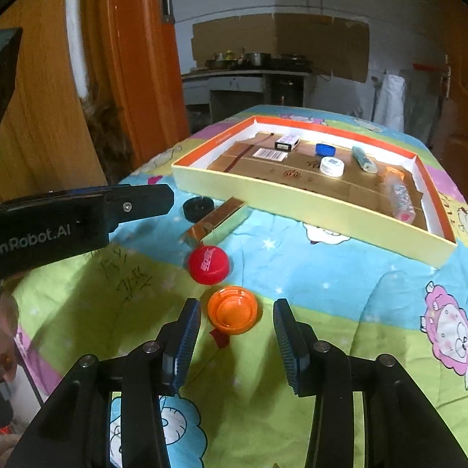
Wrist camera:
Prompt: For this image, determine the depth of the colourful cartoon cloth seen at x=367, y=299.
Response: 0.138 meters

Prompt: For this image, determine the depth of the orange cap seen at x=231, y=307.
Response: 0.140 meters

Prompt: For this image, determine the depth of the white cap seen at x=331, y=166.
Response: 0.237 meters

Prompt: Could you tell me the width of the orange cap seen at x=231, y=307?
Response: 0.032 meters

